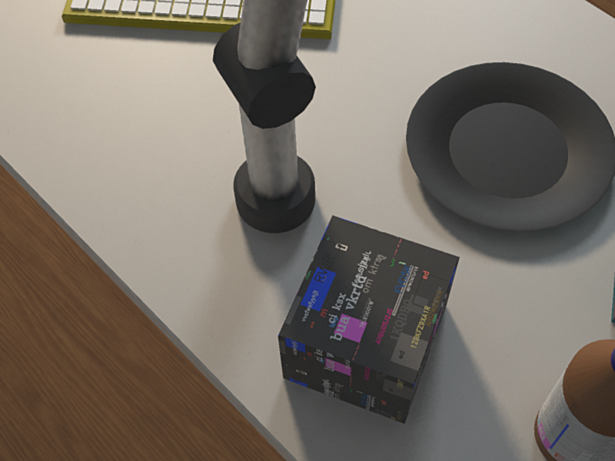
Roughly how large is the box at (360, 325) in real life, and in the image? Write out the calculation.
Physical size ≈ 14.7 cm
Opposite edges: (335, 397), (392, 235)
Size in pixels = √((392 - 335)² + (397 - 235)²) = 172 px
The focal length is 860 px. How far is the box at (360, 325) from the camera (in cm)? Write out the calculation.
Depth = focal length × physical size / size in pixels = 860 × 14.7 / 172 = 73.5 cm
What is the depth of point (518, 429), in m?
0.722
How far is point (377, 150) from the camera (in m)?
0.872
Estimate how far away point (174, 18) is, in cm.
95.0
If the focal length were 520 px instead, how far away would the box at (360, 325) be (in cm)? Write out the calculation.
Depth = focal length × physical size / size in pixels = 520 × 14.7 / 172 = 44.4 cm
